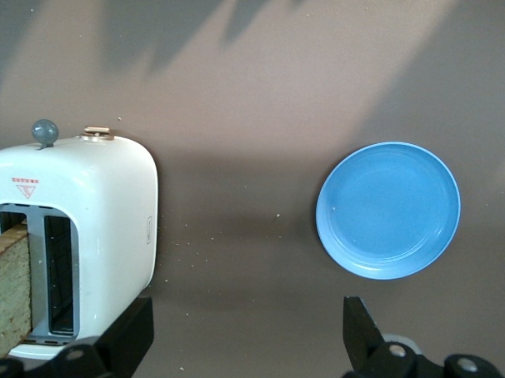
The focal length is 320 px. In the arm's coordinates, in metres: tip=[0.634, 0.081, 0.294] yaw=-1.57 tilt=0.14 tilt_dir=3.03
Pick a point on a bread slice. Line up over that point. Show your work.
Bread slice: pixel (12, 287)
Where the gripper would land: (265, 176)
Gap right in the image ≈ -0.228 m
Gap up in the image ≈ -0.058 m
Image right, in the arm's axes = (cos(yaw), sin(yaw)) = (cos(-1.57), sin(-1.57)) = (0.001, -1.000)
Image up, in the arm's axes = (-sin(yaw), cos(yaw)) = (1.000, 0.001)
Move = gap right × image right + gap up × image up = -0.228 × (0.001, -1.000) + (-0.058) × (1.000, 0.001) = (-0.058, 0.228) m
New position = tip + move = (0.634, 0.081) + (-0.058, 0.228) = (0.576, 0.309) m
Length of the move = √((-0.058)² + 0.228²) = 0.235 m
Lined up before moving (within 0.02 m)? 0.235 ≥ 0.02, so no
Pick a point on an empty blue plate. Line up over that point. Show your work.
Empty blue plate: pixel (388, 210)
Where the gripper would land: (265, 176)
Gap right in the image ≈ 0.177 m
Gap up in the image ≈ -0.051 m
Image right, in the arm's axes = (cos(yaw), sin(yaw)) = (cos(-1.57), sin(-1.57)) = (0.001, -1.000)
Image up, in the arm's axes = (-sin(yaw), cos(yaw)) = (1.000, 0.001)
Move = gap right × image right + gap up × image up = 0.177 × (0.001, -1.000) + (-0.051) × (1.000, 0.001) = (-0.051, -0.177) m
New position = tip + move = (0.634, 0.081) + (-0.051, -0.177) = (0.583, -0.096) m
Length of the move = √((-0.051)² + (-0.177)²) = 0.184 m
Lined up before moving (within 0.02 m)? 0.184 ≥ 0.02, so no
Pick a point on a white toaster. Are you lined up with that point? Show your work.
White toaster: pixel (100, 220)
Where the gripper would land: (265, 176)
Gap right in the image ≈ -0.154 m
Gap up in the image ≈ -0.005 m
Image right, in the arm's axes = (cos(yaw), sin(yaw)) = (cos(-1.57), sin(-1.57)) = (0.001, -1.000)
Image up, in the arm's axes = (-sin(yaw), cos(yaw)) = (1.000, 0.001)
Move = gap right × image right + gap up × image up = -0.154 × (0.001, -1.000) + (-0.005) × (1.000, 0.001) = (-0.005, 0.154) m
New position = tip + move = (0.634, 0.081) + (-0.005, 0.154) = (0.629, 0.235) m
Length of the move = √((-0.005)² + 0.154²) = 0.154 m
Lined up (within 0.02 m)? 0.154 ≥ 0.02, so no
